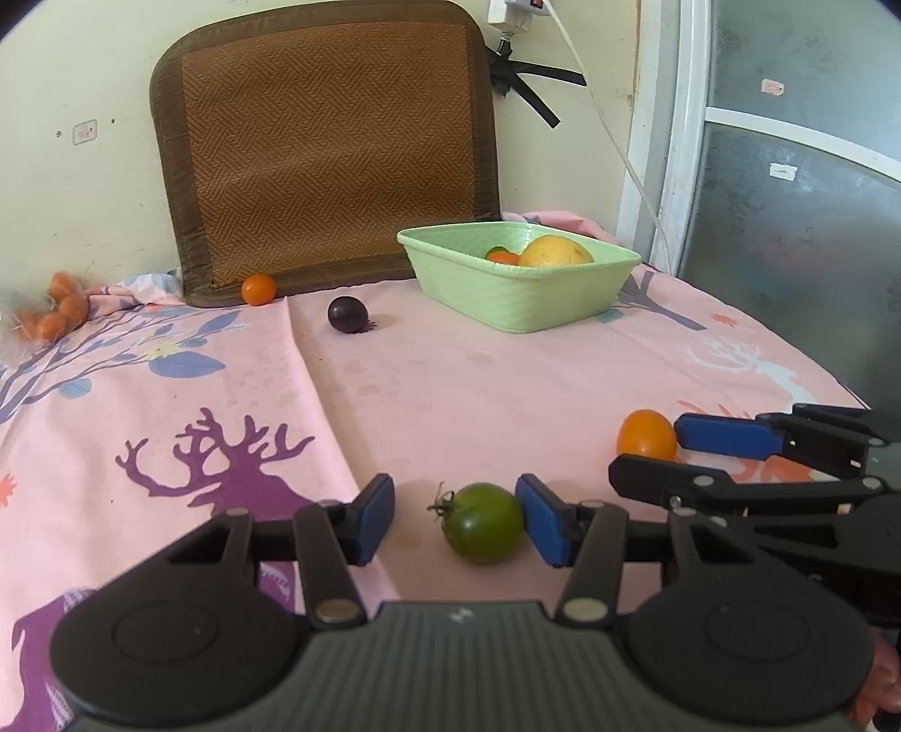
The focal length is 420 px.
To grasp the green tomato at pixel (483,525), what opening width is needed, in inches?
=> approximately 1.1 inches
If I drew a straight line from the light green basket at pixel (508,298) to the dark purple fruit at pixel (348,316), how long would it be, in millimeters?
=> approximately 110 millimeters
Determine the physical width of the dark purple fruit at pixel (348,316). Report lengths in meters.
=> approximately 0.028 meters
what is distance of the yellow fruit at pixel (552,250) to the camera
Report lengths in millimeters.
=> approximately 299 millimeters
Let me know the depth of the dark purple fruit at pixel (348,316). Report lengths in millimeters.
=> approximately 281 millimeters
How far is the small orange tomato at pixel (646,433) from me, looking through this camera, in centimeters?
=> approximately 17.2 centimeters
